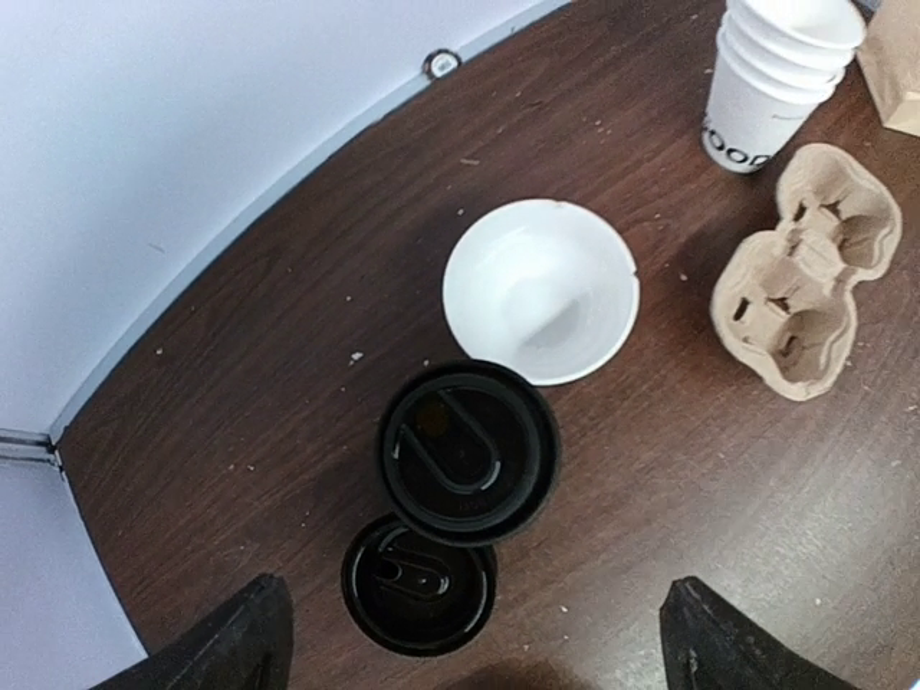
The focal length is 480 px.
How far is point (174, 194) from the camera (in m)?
0.355
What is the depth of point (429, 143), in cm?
39.0
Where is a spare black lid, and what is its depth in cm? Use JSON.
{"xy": [419, 582], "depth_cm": 26.8}
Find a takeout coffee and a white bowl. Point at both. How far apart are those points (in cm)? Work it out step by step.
Takeout coffee: at (467, 450), depth ~ 21.3 cm
White bowl: at (541, 291), depth ~ 33.0 cm
Gap across the image ~ 10.1 cm
Depth gap = 33.0 - 21.3 = 11.7 cm
Distance = sqrt(gap across the image**2 + depth gap**2) = sqrt(10.1**2 + 11.7**2) = 15.5 cm
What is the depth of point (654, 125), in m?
0.361
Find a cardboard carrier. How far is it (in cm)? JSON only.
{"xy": [805, 295], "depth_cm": 29.1}
